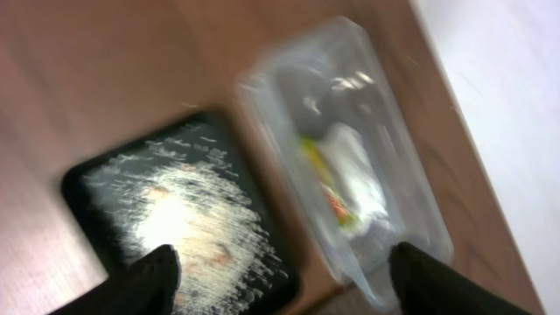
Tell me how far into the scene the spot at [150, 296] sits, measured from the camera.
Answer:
About 78 mm
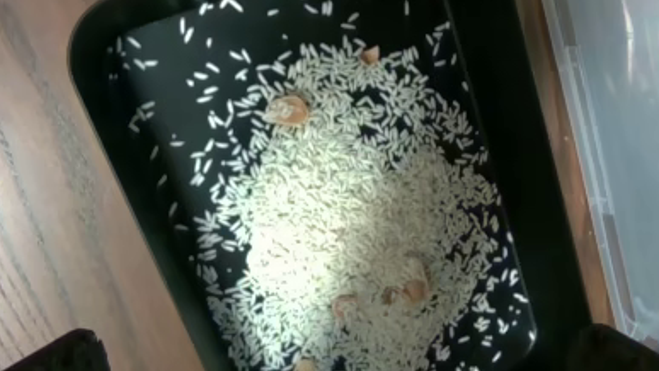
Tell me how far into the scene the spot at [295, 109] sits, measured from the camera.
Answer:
About 264 mm
